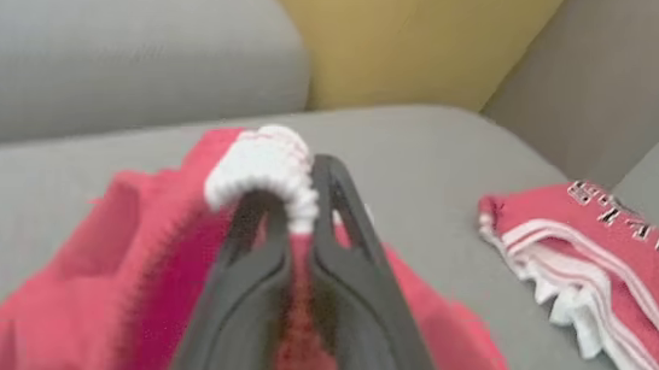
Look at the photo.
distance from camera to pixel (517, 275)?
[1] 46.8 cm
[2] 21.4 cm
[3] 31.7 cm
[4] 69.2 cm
1
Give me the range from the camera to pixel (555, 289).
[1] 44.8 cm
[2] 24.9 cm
1
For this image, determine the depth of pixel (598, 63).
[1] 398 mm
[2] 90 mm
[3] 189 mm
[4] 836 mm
4
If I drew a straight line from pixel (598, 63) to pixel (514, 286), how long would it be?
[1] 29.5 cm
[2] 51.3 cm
2
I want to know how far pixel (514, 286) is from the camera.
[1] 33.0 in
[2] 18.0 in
2
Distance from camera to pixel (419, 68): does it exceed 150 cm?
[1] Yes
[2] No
2
